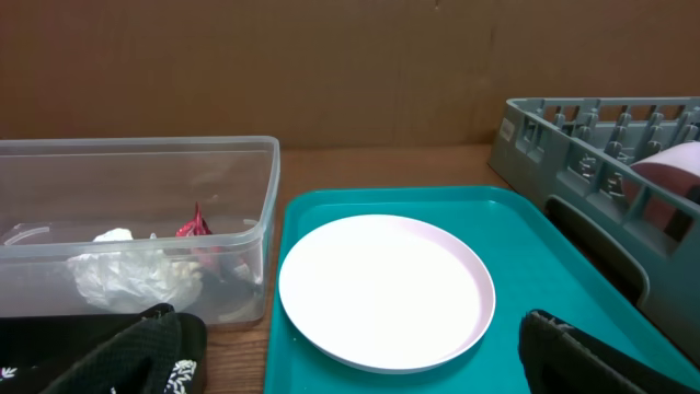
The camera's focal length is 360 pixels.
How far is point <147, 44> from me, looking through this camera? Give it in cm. 50.2 centimetres
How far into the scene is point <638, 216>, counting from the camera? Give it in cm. 32.7 centimetres
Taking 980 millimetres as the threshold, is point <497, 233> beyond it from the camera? No
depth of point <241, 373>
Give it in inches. 10.0 inches
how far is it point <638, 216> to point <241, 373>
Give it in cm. 37.1 centimetres
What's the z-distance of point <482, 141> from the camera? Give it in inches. 25.3 inches
